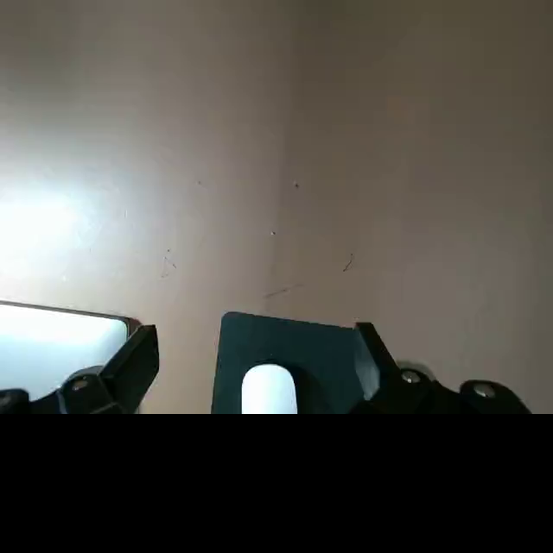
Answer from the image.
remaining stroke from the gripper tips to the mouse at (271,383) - 16.8 cm.
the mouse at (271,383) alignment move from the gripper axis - 0.1 cm to the right, then 14.4 cm down.
